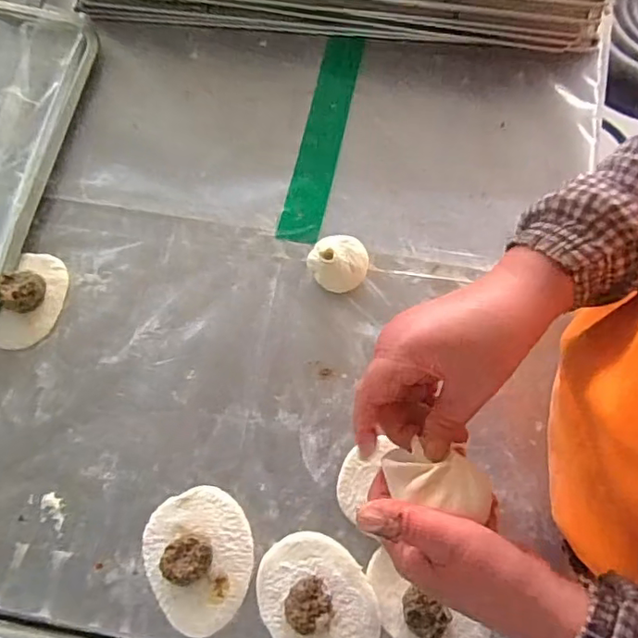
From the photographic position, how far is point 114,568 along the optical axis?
50.3cm

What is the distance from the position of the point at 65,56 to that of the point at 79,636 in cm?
60.8

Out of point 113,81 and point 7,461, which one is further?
point 113,81

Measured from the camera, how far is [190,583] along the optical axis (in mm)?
480

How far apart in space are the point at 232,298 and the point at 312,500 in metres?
0.206

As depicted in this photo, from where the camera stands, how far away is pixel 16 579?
1.669 feet

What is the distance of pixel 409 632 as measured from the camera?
46.3 cm

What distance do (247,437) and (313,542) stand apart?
10.9 centimetres

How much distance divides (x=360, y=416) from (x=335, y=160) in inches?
14.28

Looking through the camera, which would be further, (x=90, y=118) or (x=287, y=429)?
(x=90, y=118)

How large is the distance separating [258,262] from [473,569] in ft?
1.191

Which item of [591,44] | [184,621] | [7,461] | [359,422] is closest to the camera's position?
[359,422]

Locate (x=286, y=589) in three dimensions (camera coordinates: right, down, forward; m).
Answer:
(-0.026, 0.224, 0.475)

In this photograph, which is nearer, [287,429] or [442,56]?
[287,429]

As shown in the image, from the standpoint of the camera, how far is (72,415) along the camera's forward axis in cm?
54.3

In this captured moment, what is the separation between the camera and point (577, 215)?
0.319m

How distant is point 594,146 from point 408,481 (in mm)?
450

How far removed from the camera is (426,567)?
0.990 feet

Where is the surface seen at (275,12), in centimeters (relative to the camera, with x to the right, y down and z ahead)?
(-4.9, -34.5, 63.0)

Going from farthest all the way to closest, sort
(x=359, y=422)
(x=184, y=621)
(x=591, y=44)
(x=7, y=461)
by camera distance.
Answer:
(x=591, y=44)
(x=7, y=461)
(x=184, y=621)
(x=359, y=422)

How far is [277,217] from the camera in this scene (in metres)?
0.585

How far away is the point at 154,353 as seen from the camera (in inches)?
21.81

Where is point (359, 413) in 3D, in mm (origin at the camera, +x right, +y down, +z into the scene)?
(24, 55, 332)
